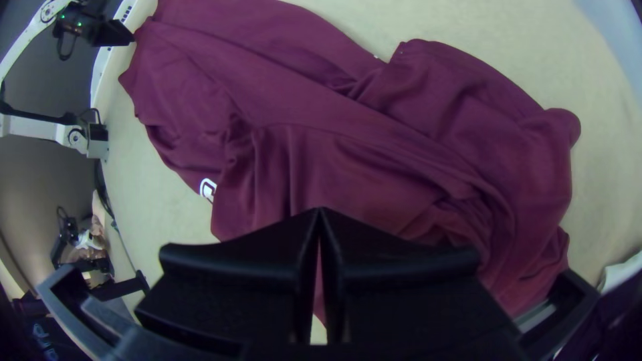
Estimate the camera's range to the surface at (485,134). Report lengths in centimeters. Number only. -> 10.5
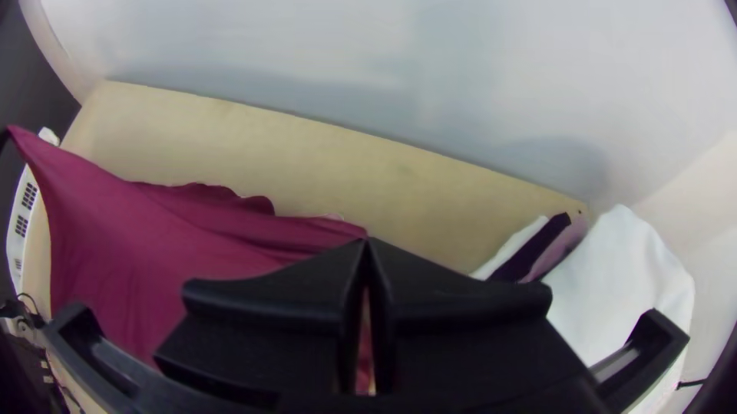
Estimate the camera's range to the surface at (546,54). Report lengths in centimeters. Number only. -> 23.1
